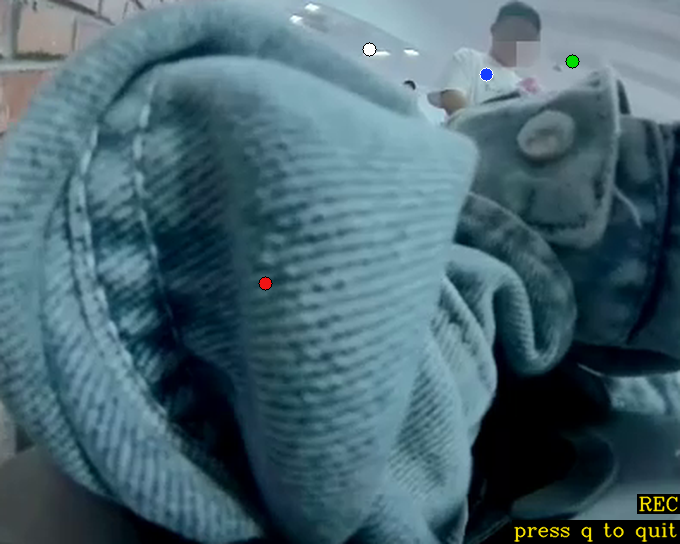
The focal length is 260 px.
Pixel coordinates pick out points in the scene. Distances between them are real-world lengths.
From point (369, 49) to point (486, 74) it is 318.1 centimetres.
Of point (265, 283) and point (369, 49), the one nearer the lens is point (265, 283).
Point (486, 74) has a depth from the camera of 71.0 centimetres.
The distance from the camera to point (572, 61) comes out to 222.9 centimetres.
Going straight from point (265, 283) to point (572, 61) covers 516.8 centimetres.
